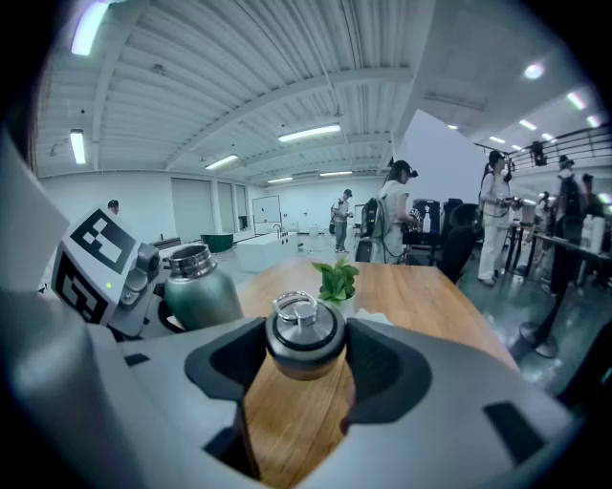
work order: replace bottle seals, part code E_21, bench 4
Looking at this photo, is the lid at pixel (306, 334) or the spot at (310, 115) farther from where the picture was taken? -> spot at (310, 115)
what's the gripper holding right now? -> it's holding a round metal lid with a wire-like loop on top.
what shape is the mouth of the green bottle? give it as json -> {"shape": "round"}
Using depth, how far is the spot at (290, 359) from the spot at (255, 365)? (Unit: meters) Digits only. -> 0.028
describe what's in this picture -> a gripper holds a round metal piece over a wooden table with a green bottle and a small potted plant, while several people stand around in a big white room behind it.
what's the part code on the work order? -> the part code is E_21.
